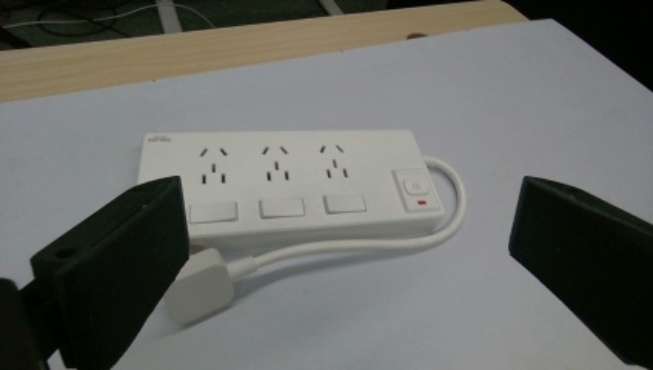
Give me the depth of the white plug at (199, 282). No need to be exact. Reply in plain English.
Answer:
The estimated depth of the white plug at (199, 282) from the camera is 18 cm.
Which one is less deep in the scene, point (185, 117) or point (322, 173)? Reply in plain English.
Answer:
Looking at point (185, 117) and point (322, 173), the camera sits closer to point (322, 173).
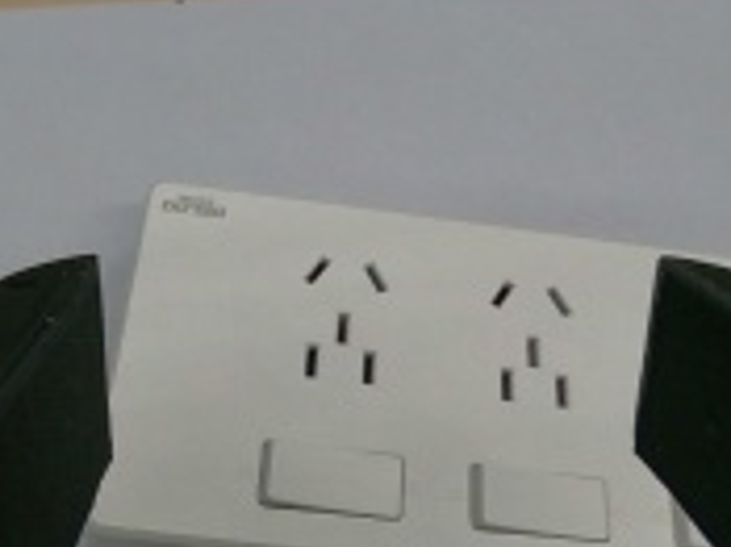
Give me the depth of point (35, 27). No need to be exact. Reply in plain English.
Answer:
The estimated depth of point (35, 27) from the camera is 27 cm.
